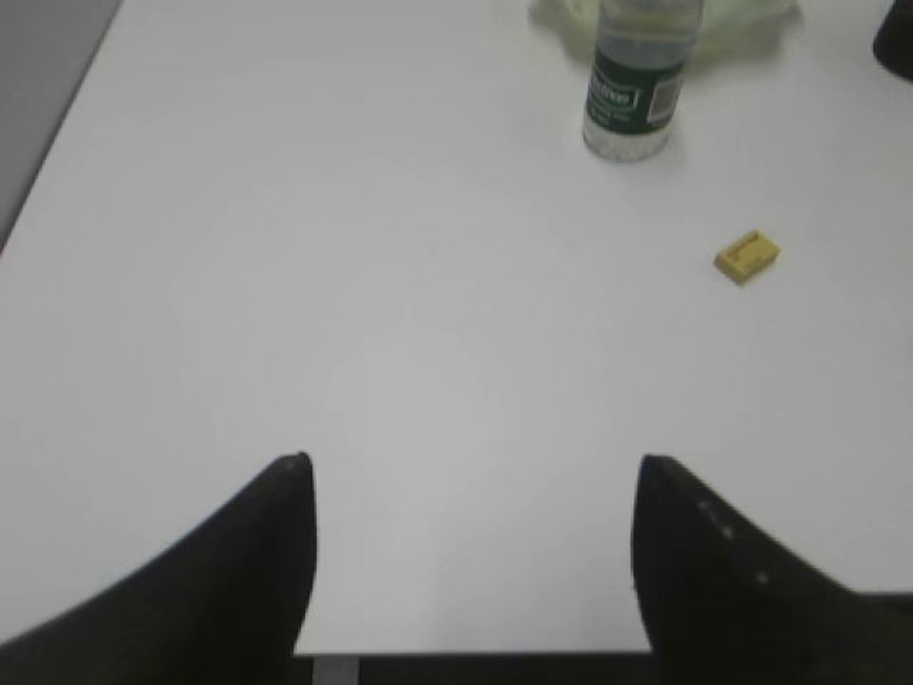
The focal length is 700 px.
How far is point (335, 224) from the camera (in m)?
0.45
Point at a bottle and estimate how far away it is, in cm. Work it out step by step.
Location: (645, 36)
Endpoints: (593, 70), (681, 83)
Apparent span = sqrt((681 - 593)**2 + (83 - 70)**2) = 89 px
Real span ~ 5.3 cm
Distance from the camera = focal length * real span / apparent span = 700 * 5.3 / 89 = 41.7 cm
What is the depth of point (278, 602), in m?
0.10
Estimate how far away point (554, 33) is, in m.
0.56
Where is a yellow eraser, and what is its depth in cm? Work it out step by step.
Location: (752, 253)
Endpoints: (737, 242), (757, 271)
Apparent span = sqrt((757 - 737)**2 + (271 - 242)**2) = 35 px
Real span ~ 2.1 cm
Distance from the camera = focal length * real span / apparent span = 700 * 2.1 / 35 = 42.0 cm
